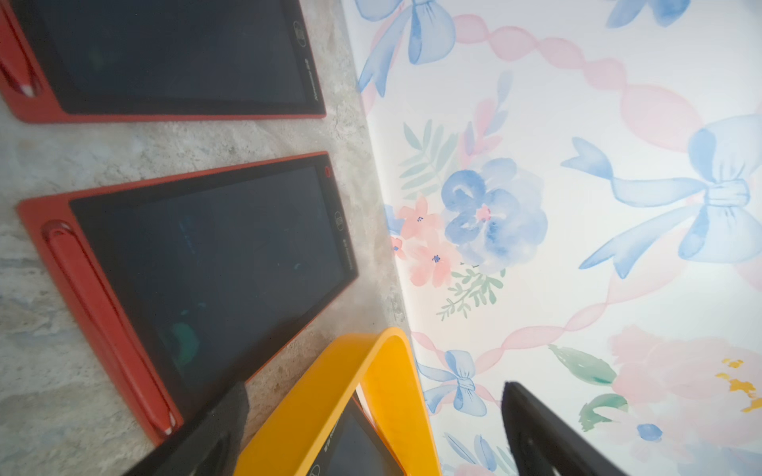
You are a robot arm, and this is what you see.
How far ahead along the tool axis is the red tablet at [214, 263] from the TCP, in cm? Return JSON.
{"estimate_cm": 9.4}
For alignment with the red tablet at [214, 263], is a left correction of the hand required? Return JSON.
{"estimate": true}
